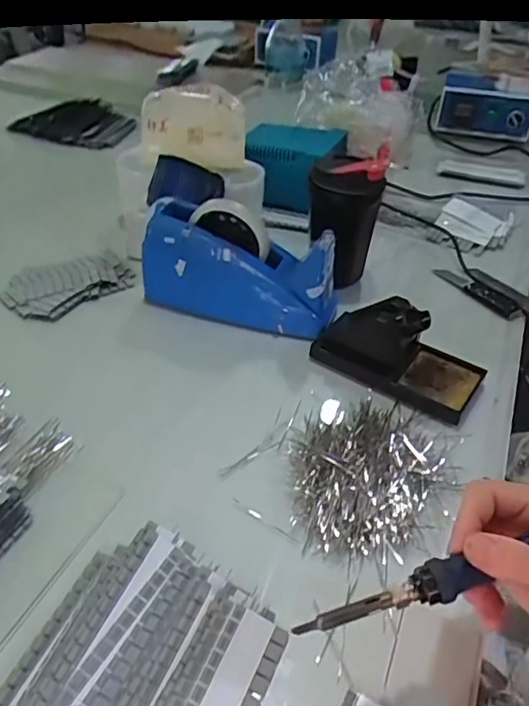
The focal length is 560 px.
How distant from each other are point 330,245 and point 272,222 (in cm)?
24.4

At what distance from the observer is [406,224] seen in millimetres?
784

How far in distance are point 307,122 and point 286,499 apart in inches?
23.63

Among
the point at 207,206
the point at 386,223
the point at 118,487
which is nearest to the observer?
the point at 118,487

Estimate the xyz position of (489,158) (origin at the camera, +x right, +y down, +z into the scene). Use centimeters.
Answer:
(40.2, -34.7, 100.5)

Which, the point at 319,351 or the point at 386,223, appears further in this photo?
the point at 386,223

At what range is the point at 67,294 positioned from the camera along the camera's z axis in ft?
2.083

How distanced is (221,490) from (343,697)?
17.0 centimetres

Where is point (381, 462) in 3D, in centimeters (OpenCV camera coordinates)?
(9.9, 9.3, 47.7)

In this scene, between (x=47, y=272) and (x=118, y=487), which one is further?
(x=47, y=272)

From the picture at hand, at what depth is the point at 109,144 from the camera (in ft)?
3.136

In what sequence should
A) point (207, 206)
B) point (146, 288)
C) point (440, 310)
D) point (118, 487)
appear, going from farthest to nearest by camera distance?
point (440, 310), point (146, 288), point (207, 206), point (118, 487)

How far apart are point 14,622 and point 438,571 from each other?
0.899 ft

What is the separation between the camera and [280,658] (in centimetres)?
35.8

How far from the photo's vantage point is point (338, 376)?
1.847ft

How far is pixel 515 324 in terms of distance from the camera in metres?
0.648

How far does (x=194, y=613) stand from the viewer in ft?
1.201

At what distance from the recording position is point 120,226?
71.4 cm

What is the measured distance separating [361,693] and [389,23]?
1.552m

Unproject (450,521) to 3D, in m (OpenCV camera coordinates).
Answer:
(0.145, 0.131, 0.438)

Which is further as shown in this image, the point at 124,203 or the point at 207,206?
the point at 124,203

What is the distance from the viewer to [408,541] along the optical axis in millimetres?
422

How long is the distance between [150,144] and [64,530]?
0.469 m
